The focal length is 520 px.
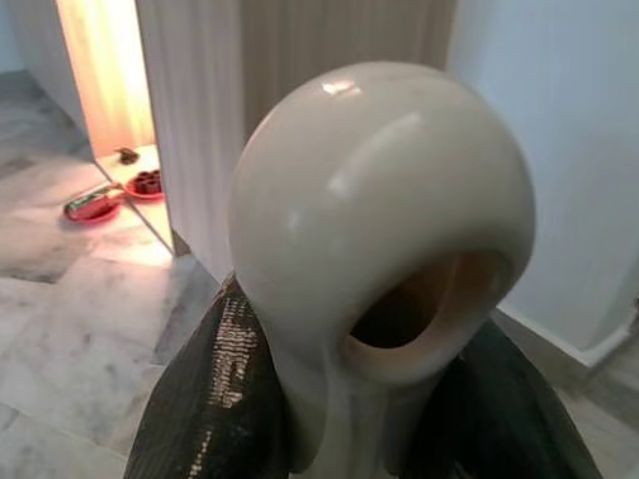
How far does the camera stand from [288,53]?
2.625ft

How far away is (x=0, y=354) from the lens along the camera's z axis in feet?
3.43

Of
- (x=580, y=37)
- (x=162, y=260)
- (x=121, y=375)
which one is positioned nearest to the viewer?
(x=580, y=37)

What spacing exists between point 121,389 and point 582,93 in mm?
980

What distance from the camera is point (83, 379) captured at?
3.296 ft

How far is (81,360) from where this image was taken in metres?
1.04

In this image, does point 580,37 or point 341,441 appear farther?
point 580,37

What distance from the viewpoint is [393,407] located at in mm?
63

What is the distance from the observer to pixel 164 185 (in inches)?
48.15

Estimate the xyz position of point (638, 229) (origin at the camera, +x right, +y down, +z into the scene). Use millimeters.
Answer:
(516, -15, 857)

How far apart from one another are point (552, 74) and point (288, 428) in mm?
945

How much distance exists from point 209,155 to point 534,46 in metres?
0.59

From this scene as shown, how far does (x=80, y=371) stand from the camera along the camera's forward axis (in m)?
1.02

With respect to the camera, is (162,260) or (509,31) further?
(162,260)

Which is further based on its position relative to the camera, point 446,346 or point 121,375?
point 121,375

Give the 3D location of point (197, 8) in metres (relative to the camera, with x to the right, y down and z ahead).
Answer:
(-0.192, -0.363, 0.803)

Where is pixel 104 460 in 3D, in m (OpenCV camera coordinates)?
(-0.373, 0.384, 0.873)

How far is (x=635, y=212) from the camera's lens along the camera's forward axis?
853mm

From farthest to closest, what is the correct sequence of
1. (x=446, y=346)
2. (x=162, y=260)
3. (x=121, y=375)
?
(x=162, y=260) > (x=121, y=375) > (x=446, y=346)

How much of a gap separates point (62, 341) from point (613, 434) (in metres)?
1.10

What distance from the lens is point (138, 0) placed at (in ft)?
3.16

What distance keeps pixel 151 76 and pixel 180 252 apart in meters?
0.47

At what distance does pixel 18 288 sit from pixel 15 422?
0.40 meters
